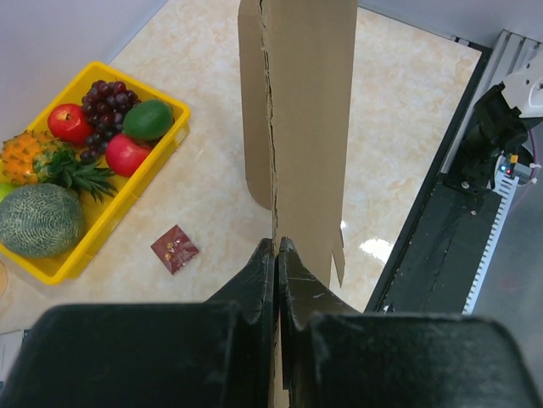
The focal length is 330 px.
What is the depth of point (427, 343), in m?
0.03
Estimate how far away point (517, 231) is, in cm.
56.2
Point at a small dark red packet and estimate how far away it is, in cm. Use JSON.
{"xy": [174, 246], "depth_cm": 57.3}
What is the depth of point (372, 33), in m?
0.73
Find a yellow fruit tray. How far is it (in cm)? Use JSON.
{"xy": [52, 271], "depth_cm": 52.7}
